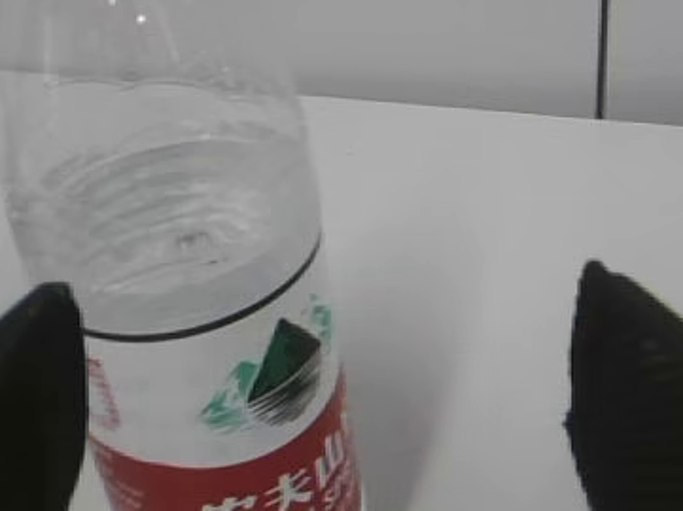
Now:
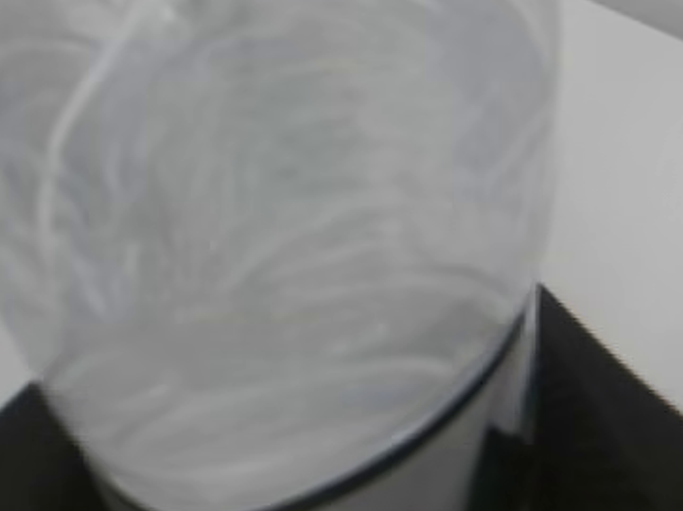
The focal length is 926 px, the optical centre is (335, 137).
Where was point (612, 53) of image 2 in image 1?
[372, 126]
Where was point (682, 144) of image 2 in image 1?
[435, 171]
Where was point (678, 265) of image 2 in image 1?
[448, 250]
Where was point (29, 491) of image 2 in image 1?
on the gripper
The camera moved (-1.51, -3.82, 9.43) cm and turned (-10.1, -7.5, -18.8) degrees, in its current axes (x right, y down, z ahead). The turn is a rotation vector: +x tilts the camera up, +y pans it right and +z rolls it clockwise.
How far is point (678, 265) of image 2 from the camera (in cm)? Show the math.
Match in image 1: (448, 250)
Lens distortion: small
Without the rotation = (448, 250) rotated by (10.1, 7.5, 18.8) degrees = (553, 140)
Disparity in x = 553 - 678 = -125 px
Pixels from centre = 553 - 335 = 218 px
Depth = (focal length * move right - pixels from centre * move ahead) / disparity = (926 * (-1.51) - 218 * 9.43) / (-125) = (-1398.26 - 2055.74) / (-125) = -3454 / (-125) = 27.6 cm
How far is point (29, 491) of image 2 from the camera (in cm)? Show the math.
Match in image 1: it moves with the camera, so can't triangulate
Depth: about 7.4 cm
